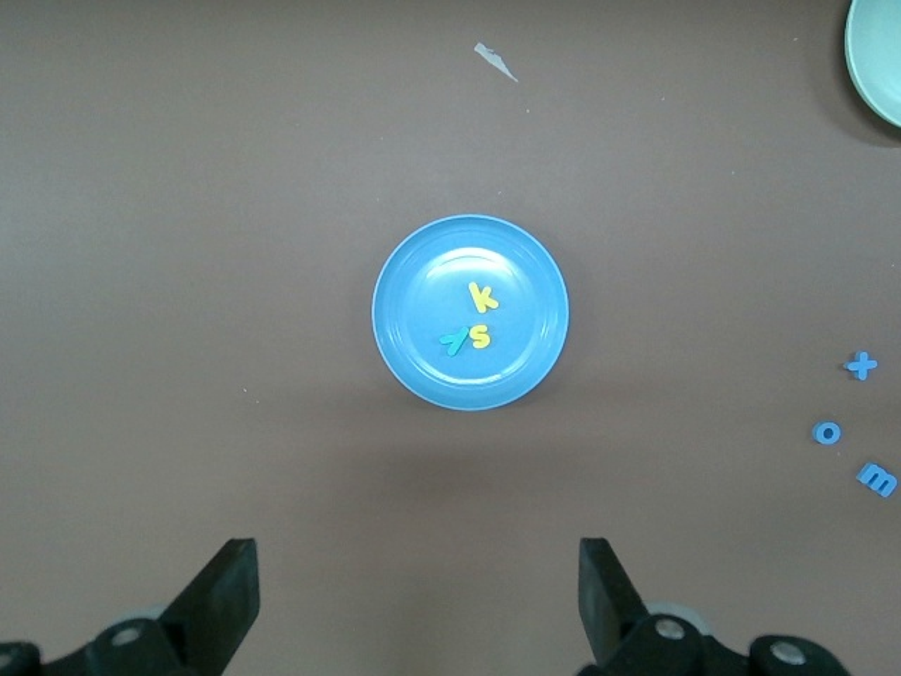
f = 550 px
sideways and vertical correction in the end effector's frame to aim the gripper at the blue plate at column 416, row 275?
Left 3.0 centimetres, up 9.8 centimetres
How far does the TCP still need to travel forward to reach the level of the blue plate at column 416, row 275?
40.6 centimetres
